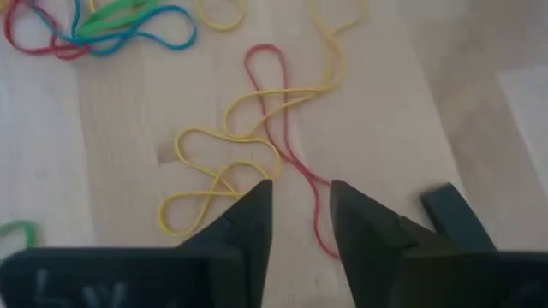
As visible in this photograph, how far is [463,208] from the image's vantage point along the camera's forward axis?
0.160m

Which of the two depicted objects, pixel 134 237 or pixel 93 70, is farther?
pixel 93 70

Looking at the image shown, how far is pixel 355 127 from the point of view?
0.182 metres

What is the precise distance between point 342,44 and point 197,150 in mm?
123

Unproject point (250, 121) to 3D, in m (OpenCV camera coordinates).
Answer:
(-0.015, -0.020, 0.183)

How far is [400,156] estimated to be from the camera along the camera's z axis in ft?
0.586

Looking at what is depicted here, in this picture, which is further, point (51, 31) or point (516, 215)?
point (51, 31)

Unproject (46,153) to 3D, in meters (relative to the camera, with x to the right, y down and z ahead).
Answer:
(-0.148, 0.001, 0.180)

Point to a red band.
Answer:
(282, 146)

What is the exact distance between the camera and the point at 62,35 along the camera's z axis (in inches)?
7.61

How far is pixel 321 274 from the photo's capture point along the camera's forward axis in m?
0.166

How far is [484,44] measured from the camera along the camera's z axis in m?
0.193

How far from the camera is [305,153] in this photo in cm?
17.9

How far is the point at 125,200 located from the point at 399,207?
0.565ft

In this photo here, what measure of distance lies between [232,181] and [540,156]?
200 mm

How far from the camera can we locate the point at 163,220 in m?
0.172

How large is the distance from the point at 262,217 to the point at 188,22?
0.563ft
